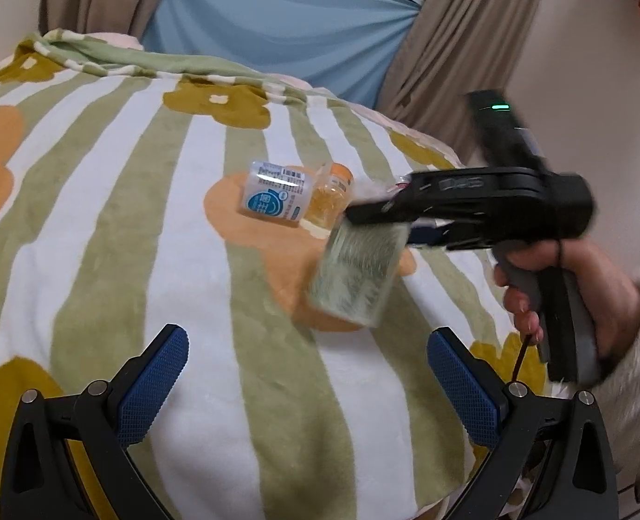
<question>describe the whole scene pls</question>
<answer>A green and white striped blanket with orange and mustard flowers covers what looks like a bed, with a few small containers near the middle. A person's hand on the right holds a black gripper with a green light, and its jaws are at a blurry pale container. Two black gripper fingers with blue pads show at the bottom, and there's blue fabric and a brown curtain at the back.</answer>
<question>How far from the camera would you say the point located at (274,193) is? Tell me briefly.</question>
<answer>About 0.307 m.</answer>
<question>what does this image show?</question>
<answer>A hand-held black gripper is over a striped, flower-patterned blanket with a few small containers on it, seen from another gripper's camera.</answer>
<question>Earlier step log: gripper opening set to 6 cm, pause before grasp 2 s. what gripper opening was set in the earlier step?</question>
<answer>6 cm</answer>
